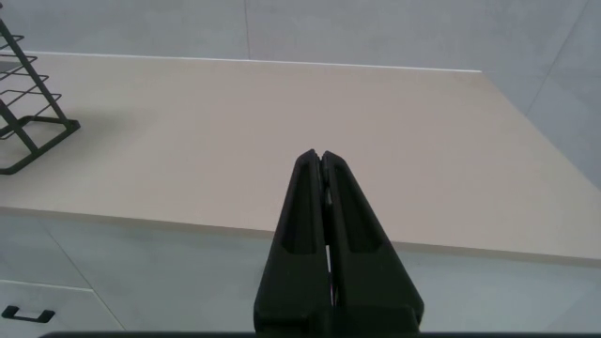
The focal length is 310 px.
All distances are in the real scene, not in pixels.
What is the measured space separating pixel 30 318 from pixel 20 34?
79.7 cm

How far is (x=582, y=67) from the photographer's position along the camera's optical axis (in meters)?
0.785

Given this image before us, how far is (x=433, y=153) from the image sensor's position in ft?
1.630

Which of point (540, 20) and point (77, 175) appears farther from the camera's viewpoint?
point (540, 20)

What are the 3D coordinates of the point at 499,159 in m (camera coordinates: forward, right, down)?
(0.490, 0.326, -0.019)

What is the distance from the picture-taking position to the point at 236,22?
31.66 inches

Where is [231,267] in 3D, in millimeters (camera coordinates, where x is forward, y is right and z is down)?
(464, -102, 147)

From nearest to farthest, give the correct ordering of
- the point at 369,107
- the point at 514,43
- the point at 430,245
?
the point at 430,245 → the point at 369,107 → the point at 514,43

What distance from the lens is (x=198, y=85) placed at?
0.671m

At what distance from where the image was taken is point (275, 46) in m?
0.834

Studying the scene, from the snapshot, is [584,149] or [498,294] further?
[584,149]

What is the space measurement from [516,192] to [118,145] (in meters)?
0.625

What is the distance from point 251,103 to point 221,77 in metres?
0.152

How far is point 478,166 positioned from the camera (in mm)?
475

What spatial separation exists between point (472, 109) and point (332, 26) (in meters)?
0.405

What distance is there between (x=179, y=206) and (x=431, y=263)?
1.114 feet

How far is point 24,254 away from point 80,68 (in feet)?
1.540

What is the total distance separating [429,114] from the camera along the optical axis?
0.590m

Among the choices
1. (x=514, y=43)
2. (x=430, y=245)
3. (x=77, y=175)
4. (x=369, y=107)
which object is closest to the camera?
(x=430, y=245)

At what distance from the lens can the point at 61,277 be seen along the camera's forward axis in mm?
576

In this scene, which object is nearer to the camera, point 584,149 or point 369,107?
point 369,107

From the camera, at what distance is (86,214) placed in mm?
399

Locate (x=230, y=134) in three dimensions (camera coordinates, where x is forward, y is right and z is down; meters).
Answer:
(0.528, -0.117, -0.062)
